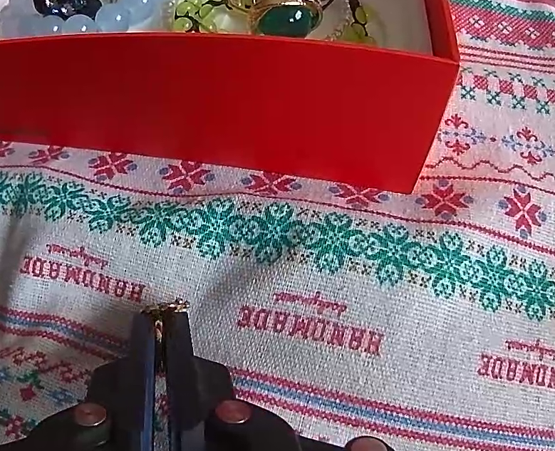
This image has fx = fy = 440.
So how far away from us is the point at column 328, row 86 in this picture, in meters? 0.103
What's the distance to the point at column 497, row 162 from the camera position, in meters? 0.140
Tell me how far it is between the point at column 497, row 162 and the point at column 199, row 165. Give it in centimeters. 10.5
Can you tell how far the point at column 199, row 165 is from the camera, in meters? 0.146
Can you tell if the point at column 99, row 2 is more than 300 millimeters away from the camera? no
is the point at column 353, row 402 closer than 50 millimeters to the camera no
